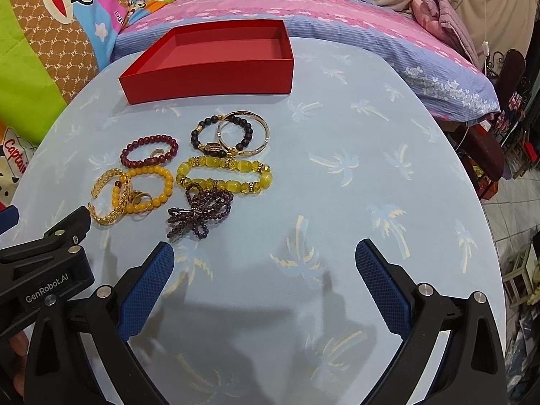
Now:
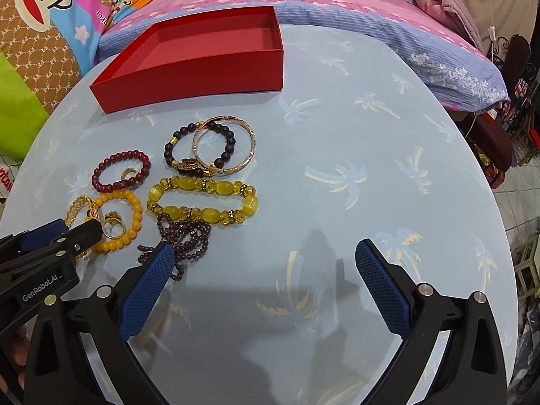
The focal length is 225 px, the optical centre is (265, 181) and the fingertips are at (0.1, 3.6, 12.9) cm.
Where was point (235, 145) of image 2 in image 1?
[252, 134]
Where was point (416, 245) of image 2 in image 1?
[401, 219]
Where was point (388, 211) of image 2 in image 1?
[377, 190]
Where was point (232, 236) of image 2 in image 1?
[250, 203]
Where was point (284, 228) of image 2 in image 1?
[293, 198]
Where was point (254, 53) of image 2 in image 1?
[266, 61]
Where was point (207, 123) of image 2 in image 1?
[228, 116]
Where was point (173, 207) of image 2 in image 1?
[201, 179]
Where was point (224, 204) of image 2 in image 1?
[244, 179]
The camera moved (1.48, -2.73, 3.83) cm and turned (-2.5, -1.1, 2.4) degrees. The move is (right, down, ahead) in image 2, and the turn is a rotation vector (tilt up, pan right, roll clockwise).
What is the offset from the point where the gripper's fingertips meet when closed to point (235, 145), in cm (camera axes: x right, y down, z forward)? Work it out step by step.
Same point in image 1: (252, 134)
Lens distortion: small
Without the rotation = (252, 134) rotated by (2.5, 1.1, -2.4) degrees = (254, 124)
Shift in y = 124 - 145 = -21 px
Pixels from centre = 124 - 181 = -57 px
Depth = (focal length * move down - pixels from centre * move ahead) / shift = (225 * (-2.73) - (-57) * 3.83) / (-21) = (-614.25 - (-218.31)) / (-21) = -395.94 / (-21) = 18.9 cm
Right of the camera = (x - centre x) * depth / focal length = (235 - 265) * 18.9 / 225 = -2.5 cm
Down from the camera = (y - centre y) * depth / focal length = (145 - 181) * 18.9 / 225 = -3.0 cm
Offset = (right, down, depth) - fingertips = (-2.5, -3.0, 18.9) - (0.1, 3.6, 12.9) = (-2.6, -6.6, 6.0) cm
Between the fingers? no
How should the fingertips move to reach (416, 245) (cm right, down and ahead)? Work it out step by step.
Same point in image 1: (401, 219)
Lens distortion: too large to triangulate
Depth by eye: about 13.7 cm
Right of the camera: about 11.4 cm
Down from the camera: about 4.8 cm
Offset = (right, down, depth) - fingertips = (11.4, 4.8, 13.7) - (0.1, 3.6, 12.9) = (11.3, 1.2, 0.8) cm
Between the fingers? no
